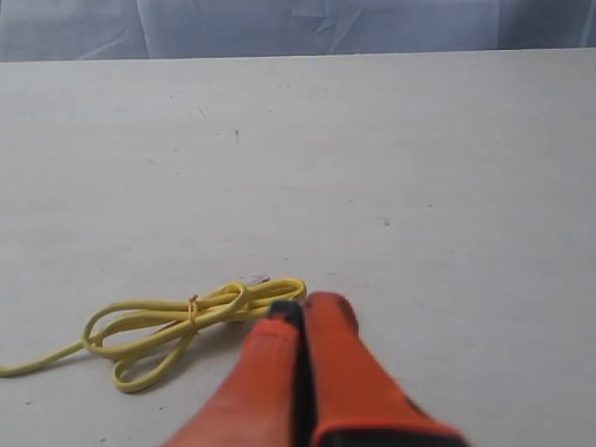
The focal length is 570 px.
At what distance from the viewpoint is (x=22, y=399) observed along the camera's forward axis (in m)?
0.313

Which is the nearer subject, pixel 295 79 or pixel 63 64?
pixel 295 79

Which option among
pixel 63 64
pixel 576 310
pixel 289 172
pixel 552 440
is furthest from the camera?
pixel 63 64

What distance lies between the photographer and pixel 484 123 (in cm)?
51.9

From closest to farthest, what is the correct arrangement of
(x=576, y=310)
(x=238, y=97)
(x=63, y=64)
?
(x=576, y=310) < (x=238, y=97) < (x=63, y=64)

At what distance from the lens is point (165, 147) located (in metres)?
0.509

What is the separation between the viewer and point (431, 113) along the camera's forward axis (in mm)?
539

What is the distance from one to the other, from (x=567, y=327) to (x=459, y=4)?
1.676 ft

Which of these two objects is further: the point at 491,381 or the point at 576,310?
the point at 576,310

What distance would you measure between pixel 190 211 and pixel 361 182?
0.136 meters

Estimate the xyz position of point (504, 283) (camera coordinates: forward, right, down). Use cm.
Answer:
(36.3, 12.9, 3.7)

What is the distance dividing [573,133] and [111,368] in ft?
1.368

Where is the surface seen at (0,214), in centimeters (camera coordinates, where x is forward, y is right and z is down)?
(44.1, -22.6, -0.7)

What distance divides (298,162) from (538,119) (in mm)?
226

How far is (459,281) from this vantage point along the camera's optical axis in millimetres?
366

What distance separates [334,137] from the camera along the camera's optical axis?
512 millimetres

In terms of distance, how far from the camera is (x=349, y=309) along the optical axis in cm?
35.2

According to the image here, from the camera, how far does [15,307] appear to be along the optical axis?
36.5cm

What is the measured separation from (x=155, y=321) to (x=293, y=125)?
0.261 metres

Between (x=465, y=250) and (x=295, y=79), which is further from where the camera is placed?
(x=295, y=79)

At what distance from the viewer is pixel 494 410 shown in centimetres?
29.5

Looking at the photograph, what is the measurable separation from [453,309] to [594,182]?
18.4cm

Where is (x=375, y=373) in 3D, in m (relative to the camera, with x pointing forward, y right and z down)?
(0.087, 0.011, 0.022)
